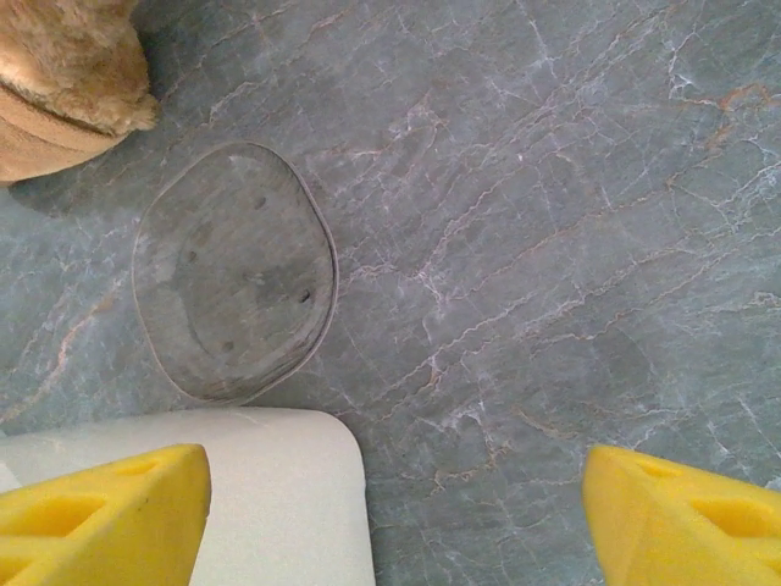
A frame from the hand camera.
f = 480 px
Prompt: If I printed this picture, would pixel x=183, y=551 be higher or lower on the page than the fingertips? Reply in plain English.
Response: Pixel x=183, y=551 is lower in the picture.

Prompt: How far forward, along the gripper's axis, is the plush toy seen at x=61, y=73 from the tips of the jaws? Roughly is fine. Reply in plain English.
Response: Approximately 22cm.

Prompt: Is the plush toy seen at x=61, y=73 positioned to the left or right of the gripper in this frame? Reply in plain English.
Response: I'm going with left.

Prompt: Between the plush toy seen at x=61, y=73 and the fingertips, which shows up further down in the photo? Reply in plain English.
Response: The fingertips are further down in the photo.

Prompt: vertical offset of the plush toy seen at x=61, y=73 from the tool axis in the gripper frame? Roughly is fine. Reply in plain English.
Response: 7cm up in the tool frame.

